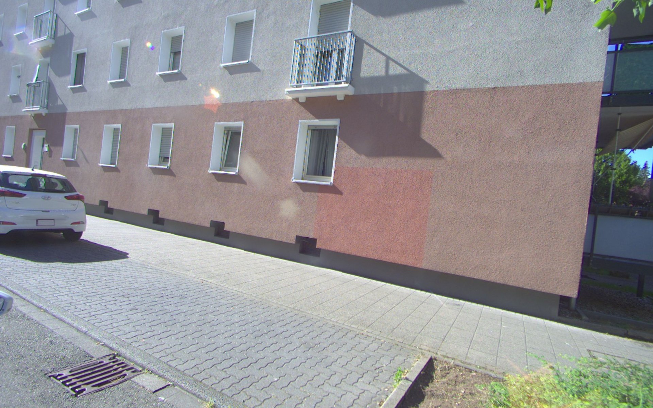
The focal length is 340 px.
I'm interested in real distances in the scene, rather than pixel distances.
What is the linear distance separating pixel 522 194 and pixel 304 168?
468 centimetres

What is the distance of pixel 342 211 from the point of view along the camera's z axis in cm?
723

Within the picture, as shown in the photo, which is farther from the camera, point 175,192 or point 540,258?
point 175,192

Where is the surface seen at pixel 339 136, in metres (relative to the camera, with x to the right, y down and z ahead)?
(0.26, -1.63, 7.36)

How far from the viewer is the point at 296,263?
784 centimetres

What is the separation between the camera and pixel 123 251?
7.17 meters

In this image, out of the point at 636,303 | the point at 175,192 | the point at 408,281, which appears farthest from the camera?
the point at 175,192

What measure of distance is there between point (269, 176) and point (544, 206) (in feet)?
18.8

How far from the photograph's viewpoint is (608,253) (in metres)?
5.94

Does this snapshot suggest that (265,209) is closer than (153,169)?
Yes

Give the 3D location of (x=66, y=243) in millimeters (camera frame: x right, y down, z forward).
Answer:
(-5695, 643, 7304)

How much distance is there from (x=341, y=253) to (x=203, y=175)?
477 centimetres

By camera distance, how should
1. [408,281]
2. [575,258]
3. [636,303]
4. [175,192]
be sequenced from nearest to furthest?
[575,258], [408,281], [636,303], [175,192]

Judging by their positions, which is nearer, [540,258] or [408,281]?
[540,258]

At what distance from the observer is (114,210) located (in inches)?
465

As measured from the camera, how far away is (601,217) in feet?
19.6

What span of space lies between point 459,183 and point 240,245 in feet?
18.4

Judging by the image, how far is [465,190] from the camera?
6.06 metres

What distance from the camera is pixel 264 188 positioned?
27.3 feet

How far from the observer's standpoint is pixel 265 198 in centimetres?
826

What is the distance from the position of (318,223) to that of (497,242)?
11.8 ft

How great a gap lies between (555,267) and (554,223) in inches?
26.8

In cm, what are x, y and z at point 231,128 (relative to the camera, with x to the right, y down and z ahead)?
(-268, -228, 935)
